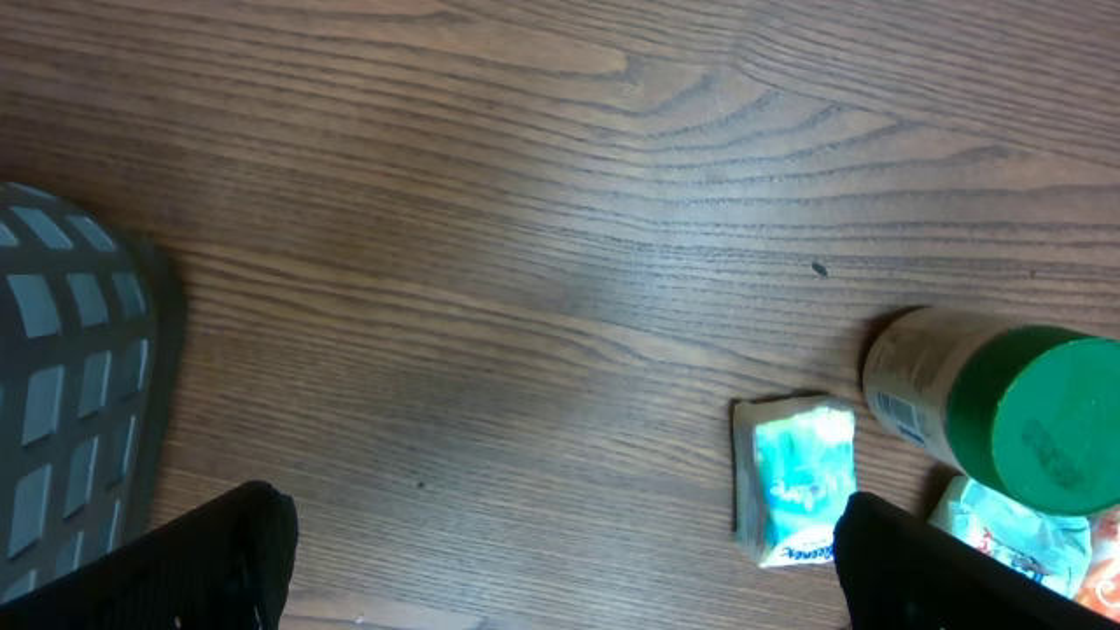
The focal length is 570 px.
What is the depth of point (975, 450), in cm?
20.3
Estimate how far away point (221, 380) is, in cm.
26.9
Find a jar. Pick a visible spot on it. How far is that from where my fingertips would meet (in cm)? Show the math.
Where the fingertips would meet: pixel (556, 518), depth ≈ 9.5 cm
Jar: pixel (993, 387), depth ≈ 19.9 cm
Ahead = object depth - fingertip depth = 19.9 - 9.5 = 10.4 cm
Right of the fingertips ≈ 15.3 cm
Down from the fingertips ≈ -0.9 cm
Total distance = √(ahead² + right² + down²) = √(10.4² + 15.3² + (-0.9)²) = 18.5 cm
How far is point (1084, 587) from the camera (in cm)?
26.9
